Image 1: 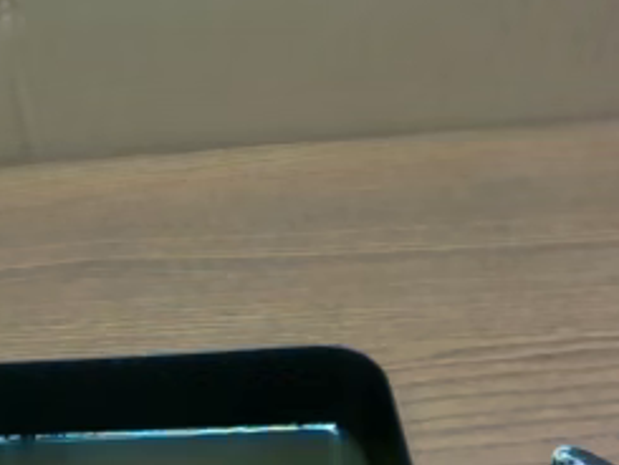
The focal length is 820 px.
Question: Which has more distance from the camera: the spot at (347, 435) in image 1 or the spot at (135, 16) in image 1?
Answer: The spot at (135, 16) in image 1

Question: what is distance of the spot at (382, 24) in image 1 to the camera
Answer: About 60.0 cm

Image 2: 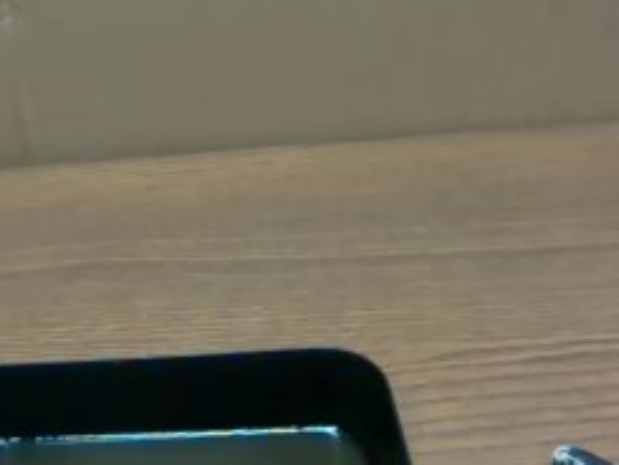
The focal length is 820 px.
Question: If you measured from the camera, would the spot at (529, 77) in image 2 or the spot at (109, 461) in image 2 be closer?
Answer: The spot at (109, 461) in image 2

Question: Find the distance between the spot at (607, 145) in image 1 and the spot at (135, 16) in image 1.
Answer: About 34.0 cm

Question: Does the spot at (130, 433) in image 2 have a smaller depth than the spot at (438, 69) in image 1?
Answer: Yes

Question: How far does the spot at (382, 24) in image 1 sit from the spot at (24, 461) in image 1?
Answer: About 39.9 cm

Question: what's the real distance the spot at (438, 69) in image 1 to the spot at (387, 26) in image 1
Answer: About 5.1 cm

